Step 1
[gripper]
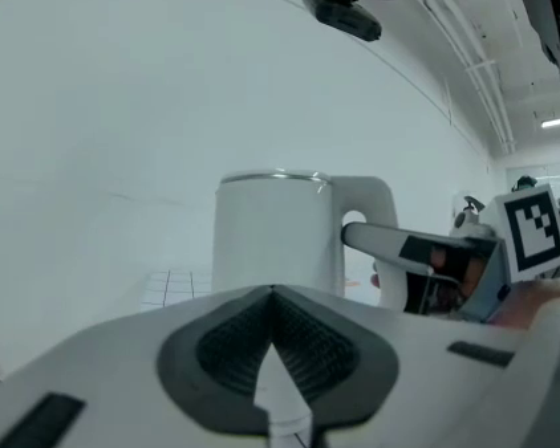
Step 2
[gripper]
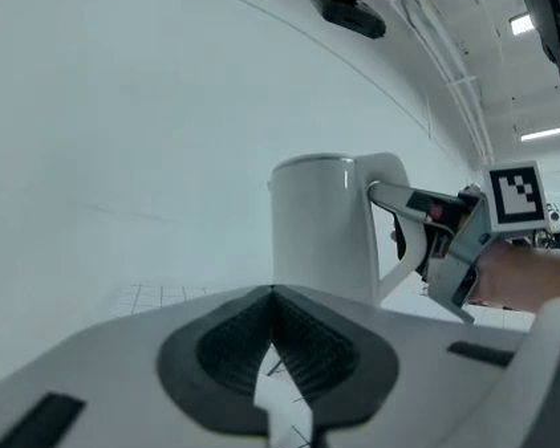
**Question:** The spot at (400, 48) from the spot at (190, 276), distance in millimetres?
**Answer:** Estimated: 2789mm.

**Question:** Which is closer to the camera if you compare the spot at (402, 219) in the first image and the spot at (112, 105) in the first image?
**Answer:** I'd say the spot at (112, 105) in the first image.

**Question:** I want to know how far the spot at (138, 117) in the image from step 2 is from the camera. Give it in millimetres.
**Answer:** It's 496mm away.

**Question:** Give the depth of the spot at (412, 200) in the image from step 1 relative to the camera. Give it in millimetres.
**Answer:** Maybe 1138mm.

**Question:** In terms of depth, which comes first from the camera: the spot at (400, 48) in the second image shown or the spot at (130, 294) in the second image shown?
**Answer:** It looks like the spot at (130, 294) in the second image shown is nearer.

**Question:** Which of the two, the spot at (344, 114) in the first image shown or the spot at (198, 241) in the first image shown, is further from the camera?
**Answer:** The spot at (344, 114) in the first image shown.

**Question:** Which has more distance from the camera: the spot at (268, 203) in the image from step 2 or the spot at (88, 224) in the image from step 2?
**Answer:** That would be the spot at (268, 203) in the image from step 2.

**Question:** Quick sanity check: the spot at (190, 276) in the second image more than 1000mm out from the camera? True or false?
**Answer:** false

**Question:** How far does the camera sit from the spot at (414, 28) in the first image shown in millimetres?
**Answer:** Looks like 1036mm.

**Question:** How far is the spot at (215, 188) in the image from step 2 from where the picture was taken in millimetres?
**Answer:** Roughly 659mm from the viewpoint.

